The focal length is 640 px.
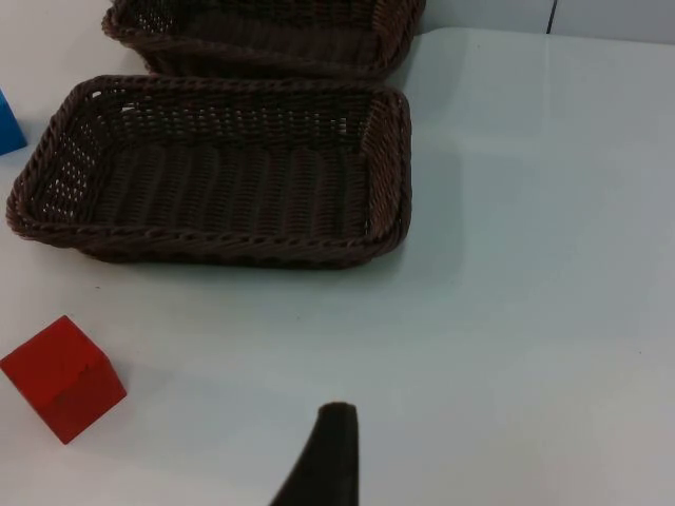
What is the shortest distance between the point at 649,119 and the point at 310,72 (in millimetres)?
323

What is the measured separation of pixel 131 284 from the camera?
501mm

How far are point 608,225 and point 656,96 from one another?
0.20m

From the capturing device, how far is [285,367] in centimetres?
44.9

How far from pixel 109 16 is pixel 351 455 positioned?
633mm

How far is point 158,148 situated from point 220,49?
0.346 feet

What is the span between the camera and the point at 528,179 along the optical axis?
1.852 ft

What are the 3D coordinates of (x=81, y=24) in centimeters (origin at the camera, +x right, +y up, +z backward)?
(-29.4, 28.5, -74.9)

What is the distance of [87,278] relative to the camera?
1.658 feet

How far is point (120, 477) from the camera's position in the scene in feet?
1.32

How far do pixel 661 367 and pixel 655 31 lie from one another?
0.42 metres

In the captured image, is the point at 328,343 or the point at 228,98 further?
the point at 228,98

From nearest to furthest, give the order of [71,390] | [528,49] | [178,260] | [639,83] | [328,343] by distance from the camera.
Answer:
[71,390] → [328,343] → [178,260] → [639,83] → [528,49]

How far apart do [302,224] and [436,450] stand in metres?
0.21

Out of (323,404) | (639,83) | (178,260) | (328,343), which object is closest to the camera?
(323,404)

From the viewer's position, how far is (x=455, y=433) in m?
0.41

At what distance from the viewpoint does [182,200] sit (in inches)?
21.26

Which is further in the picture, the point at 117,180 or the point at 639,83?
the point at 639,83

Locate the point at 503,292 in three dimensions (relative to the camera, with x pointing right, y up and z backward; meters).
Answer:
(0.126, -0.016, -0.486)

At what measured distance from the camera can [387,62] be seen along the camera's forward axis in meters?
0.58

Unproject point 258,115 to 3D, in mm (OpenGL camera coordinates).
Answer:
(-68, 138, -567)

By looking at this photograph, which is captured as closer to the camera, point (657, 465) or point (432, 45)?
point (657, 465)

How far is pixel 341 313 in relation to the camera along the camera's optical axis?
47.7 centimetres
